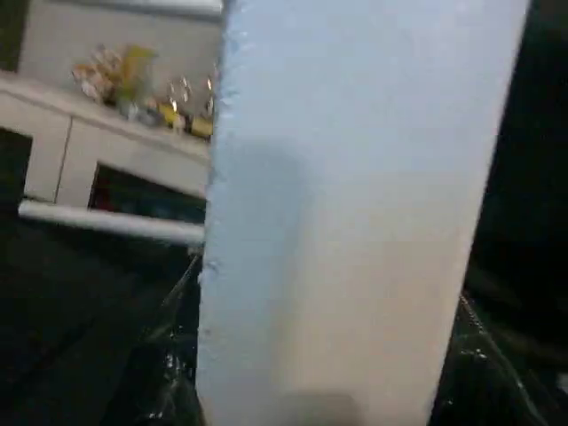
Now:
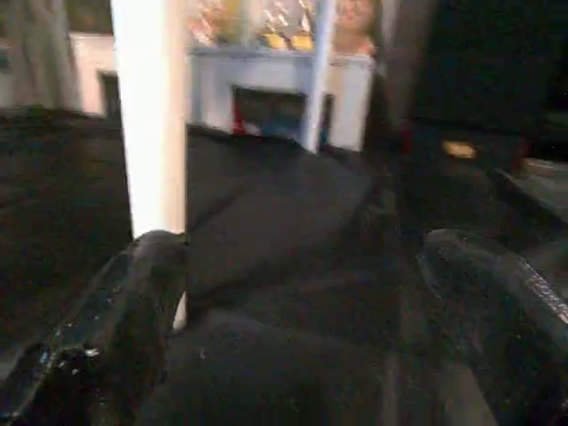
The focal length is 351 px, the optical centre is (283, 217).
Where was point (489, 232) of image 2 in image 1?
out of view
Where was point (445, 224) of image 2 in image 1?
out of view
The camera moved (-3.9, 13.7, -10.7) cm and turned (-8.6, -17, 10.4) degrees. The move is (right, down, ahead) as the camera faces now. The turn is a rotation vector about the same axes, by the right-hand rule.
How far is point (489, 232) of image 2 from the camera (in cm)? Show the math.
In image 1: out of view, so can't triangulate
Depth by eye ≈ 39.6 cm
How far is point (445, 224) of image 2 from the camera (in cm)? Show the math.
In image 1: out of view, so can't triangulate
Depth by eye ≈ 40.7 cm
